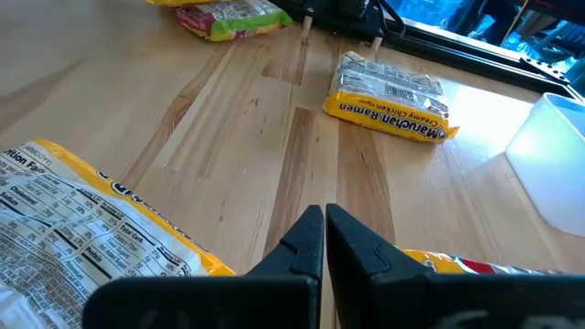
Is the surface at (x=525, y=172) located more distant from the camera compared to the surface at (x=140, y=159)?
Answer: Yep.
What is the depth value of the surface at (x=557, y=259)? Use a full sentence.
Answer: The surface at (x=557, y=259) lies at roughly 23.0 cm from the camera.
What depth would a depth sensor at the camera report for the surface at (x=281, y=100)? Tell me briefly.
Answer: The surface at (x=281, y=100) is at a depth of 29.1 cm.
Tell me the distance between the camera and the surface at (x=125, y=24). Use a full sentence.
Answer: From the look of it, the surface at (x=125, y=24) is 32.0 cm from the camera.
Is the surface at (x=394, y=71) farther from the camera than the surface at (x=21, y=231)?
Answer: Yep.
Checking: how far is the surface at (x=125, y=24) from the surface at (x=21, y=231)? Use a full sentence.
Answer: Between the surface at (x=125, y=24) and the surface at (x=21, y=231), the distance is 27.8 cm.
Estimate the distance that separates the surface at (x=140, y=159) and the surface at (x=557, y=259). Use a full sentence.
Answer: distance from the surface at (x=140, y=159) to the surface at (x=557, y=259) is roughly 32.2 cm
